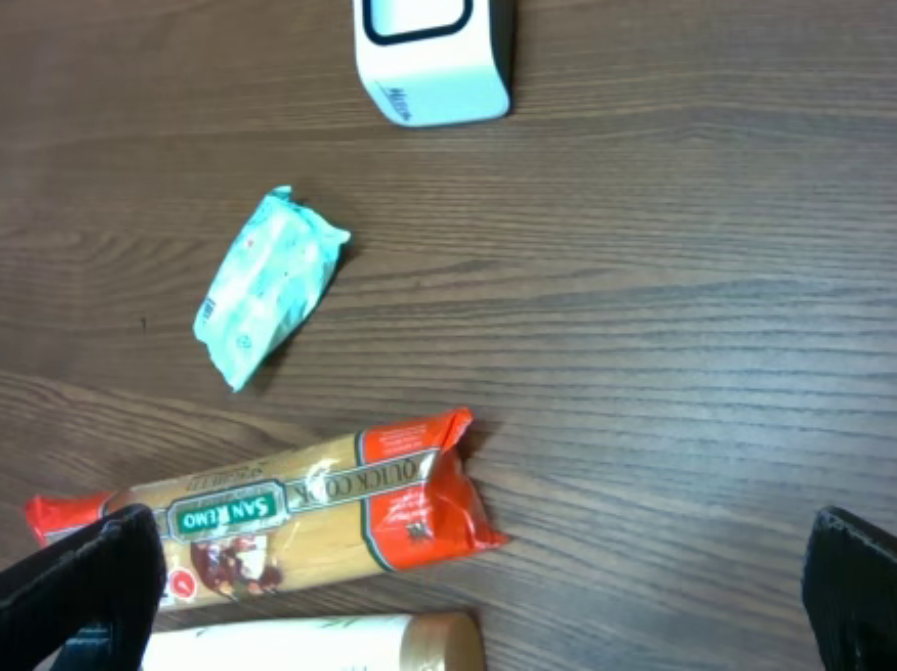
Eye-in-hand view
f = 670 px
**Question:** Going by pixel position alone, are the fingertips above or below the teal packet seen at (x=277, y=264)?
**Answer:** Below

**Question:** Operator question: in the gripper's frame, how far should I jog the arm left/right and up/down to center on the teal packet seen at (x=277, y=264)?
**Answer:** 135 mm to the left, 89 mm down

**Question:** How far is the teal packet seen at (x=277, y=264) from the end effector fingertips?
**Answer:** 371 mm

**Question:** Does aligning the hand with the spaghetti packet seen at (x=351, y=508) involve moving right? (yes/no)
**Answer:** No

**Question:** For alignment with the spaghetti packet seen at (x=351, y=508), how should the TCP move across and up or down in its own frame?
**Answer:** 70 mm to the left, 178 mm down

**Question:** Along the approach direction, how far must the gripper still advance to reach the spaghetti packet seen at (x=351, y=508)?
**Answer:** 205 mm

